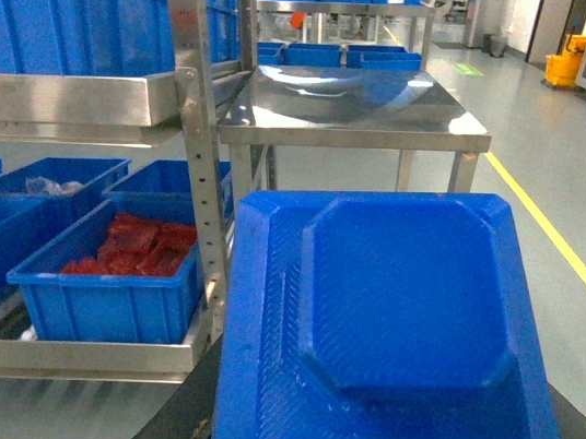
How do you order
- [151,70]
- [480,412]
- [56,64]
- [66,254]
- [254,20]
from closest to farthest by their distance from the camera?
[480,412]
[56,64]
[151,70]
[66,254]
[254,20]

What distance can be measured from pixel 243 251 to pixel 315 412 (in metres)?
0.025

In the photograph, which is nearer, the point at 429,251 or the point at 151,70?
the point at 429,251

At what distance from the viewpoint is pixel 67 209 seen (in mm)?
1393

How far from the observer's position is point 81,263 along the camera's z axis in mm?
1103

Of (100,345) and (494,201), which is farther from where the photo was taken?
(100,345)

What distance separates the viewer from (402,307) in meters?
0.062

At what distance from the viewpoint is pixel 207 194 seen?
35.74 inches

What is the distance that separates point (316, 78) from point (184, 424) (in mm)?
1320

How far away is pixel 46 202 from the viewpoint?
134.2 centimetres

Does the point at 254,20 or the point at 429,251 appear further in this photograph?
the point at 254,20

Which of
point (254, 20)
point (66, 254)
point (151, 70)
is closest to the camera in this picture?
point (151, 70)

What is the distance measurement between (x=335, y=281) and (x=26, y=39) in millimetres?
753

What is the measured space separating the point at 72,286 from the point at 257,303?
0.978m

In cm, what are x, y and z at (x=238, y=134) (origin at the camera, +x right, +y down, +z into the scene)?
(-10.8, -17.1, 90.6)

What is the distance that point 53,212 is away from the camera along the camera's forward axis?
135.4 cm

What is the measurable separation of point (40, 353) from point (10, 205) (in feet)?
2.079

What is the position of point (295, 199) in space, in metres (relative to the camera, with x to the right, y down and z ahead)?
(0.001, -0.003, 0.072)

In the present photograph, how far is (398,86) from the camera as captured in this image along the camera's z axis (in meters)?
1.222

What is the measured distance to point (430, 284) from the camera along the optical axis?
6.3cm

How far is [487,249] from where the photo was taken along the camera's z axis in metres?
0.063

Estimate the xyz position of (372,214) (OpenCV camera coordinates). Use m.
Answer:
(0.012, -0.001, 0.066)

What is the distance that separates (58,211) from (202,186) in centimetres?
71.2
